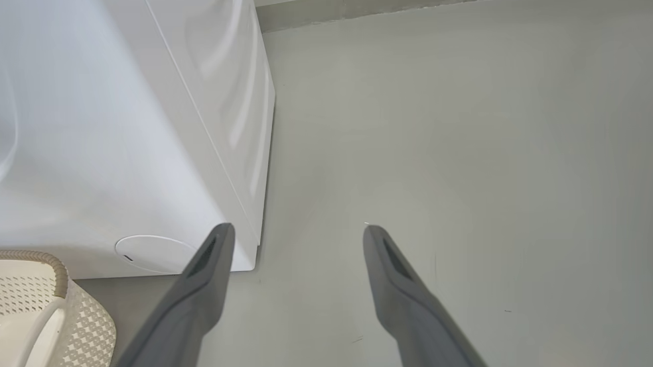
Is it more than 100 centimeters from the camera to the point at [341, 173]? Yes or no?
No.

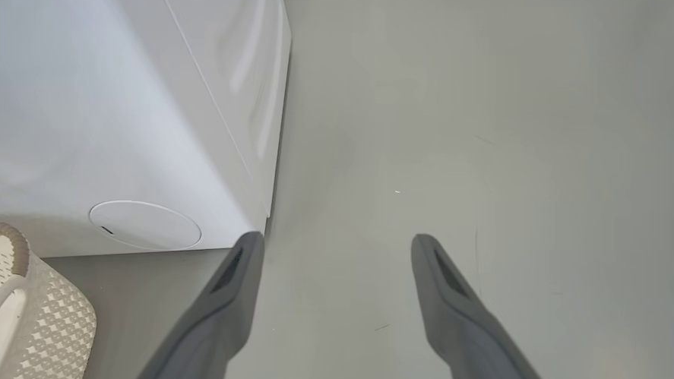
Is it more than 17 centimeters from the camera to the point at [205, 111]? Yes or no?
Yes.

